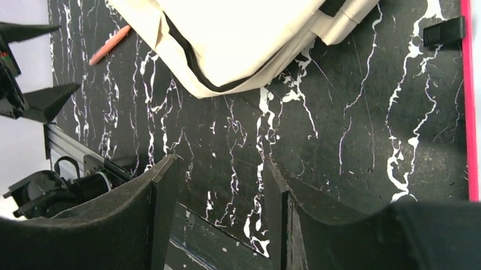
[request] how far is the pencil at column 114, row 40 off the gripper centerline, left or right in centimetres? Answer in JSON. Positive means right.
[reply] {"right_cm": -17.8}
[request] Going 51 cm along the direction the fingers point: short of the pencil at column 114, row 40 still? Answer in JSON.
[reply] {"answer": false}
